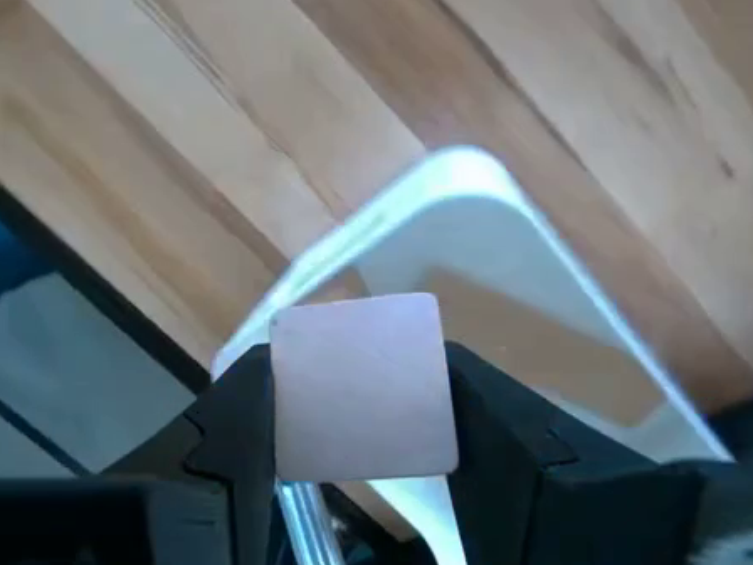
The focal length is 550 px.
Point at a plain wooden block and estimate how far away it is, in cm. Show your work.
Pixel: (360, 365)
Edge pixels: (356, 300), (367, 478)
Apparent size = √((367 - 356)² + (478 - 300)²) = 178 px
True size ≈ 2.9 cm
Distance from the camera = focal length · true size / apparent size = 550 · 2.9 / 178 = 9.0 cm
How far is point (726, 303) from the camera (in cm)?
23.8
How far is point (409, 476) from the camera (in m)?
0.087
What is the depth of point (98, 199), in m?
0.291
